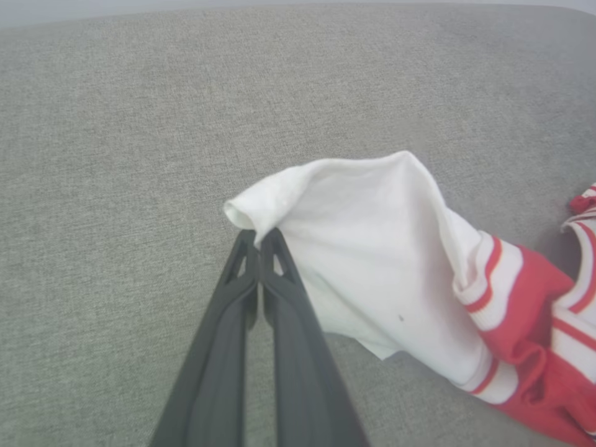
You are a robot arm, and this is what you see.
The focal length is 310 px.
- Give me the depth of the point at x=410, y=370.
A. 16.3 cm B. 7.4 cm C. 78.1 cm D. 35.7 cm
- A. 16.3 cm
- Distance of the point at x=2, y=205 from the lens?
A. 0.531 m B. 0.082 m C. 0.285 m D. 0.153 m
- D. 0.153 m
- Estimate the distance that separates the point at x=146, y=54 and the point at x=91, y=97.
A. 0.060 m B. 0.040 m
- A. 0.060 m
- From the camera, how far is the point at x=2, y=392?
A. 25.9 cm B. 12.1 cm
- B. 12.1 cm
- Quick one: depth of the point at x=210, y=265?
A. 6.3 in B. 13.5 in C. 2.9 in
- A. 6.3 in
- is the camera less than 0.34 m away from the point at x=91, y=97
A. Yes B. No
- A. Yes
